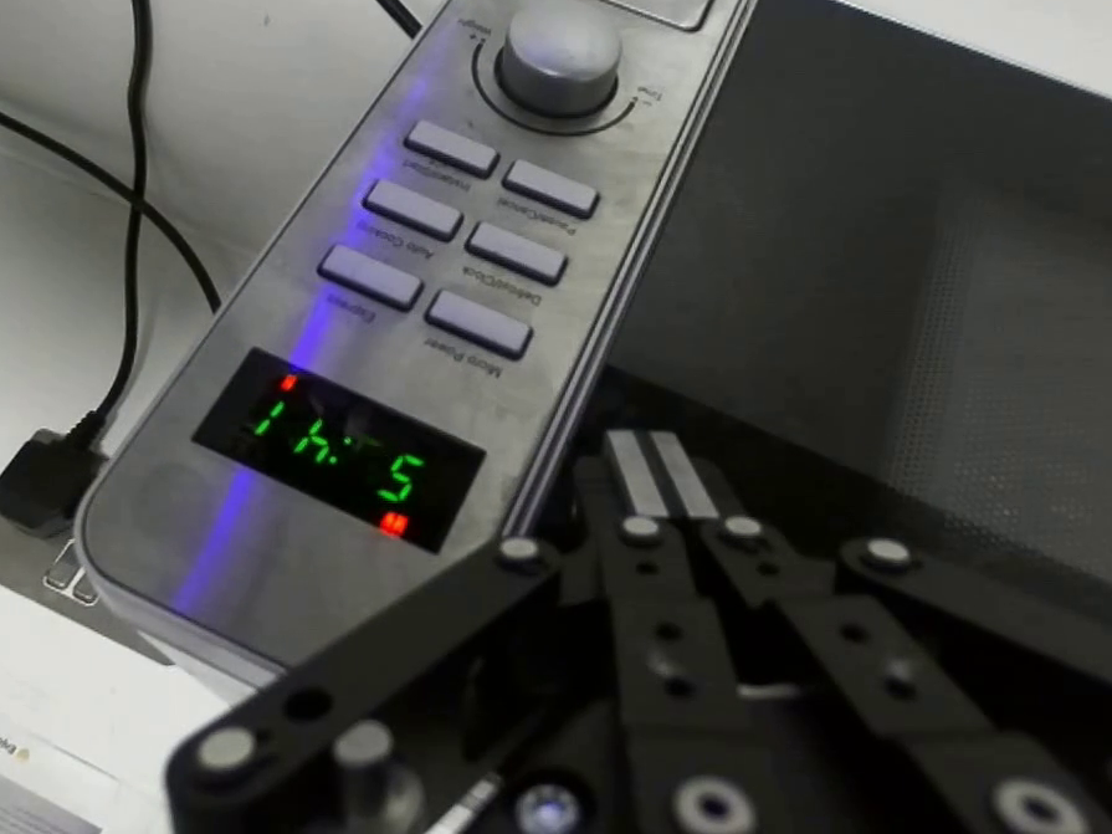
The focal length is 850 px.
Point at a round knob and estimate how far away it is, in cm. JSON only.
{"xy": [560, 56], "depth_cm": 21.7}
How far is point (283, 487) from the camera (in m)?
0.170
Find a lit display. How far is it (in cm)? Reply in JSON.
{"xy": [341, 448], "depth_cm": 17.6}
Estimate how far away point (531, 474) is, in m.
0.176
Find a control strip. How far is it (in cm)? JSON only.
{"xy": [405, 356], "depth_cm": 18.6}
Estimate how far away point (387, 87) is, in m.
0.222
